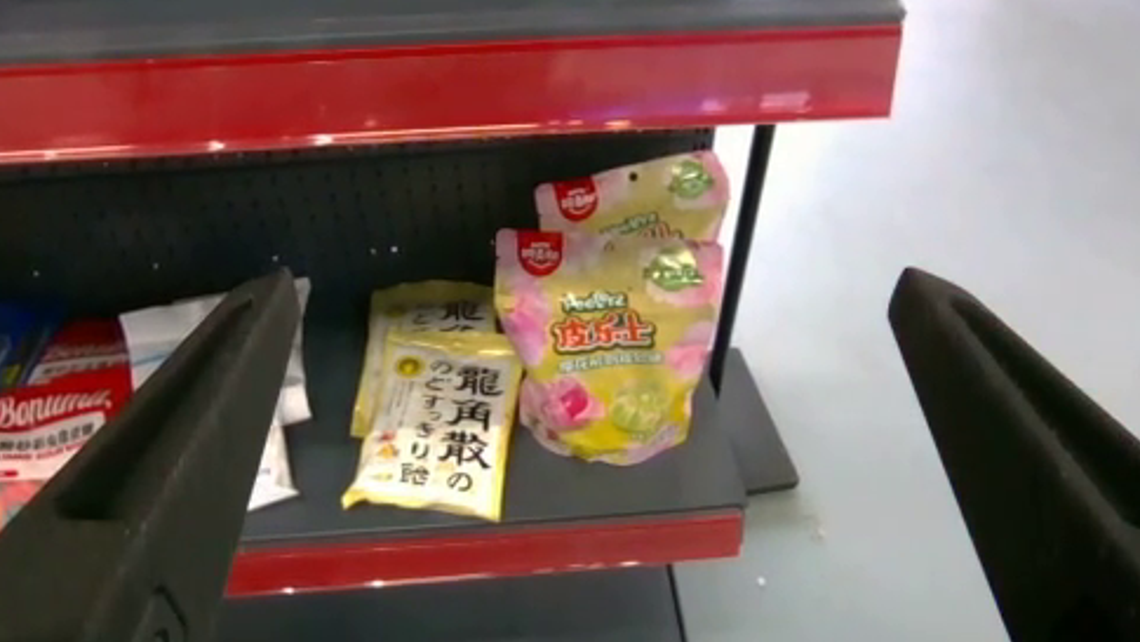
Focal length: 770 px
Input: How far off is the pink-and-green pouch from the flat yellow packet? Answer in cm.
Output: 18.6 cm
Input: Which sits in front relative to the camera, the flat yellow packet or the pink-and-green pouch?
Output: the pink-and-green pouch
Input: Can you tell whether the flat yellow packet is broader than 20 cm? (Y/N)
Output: N
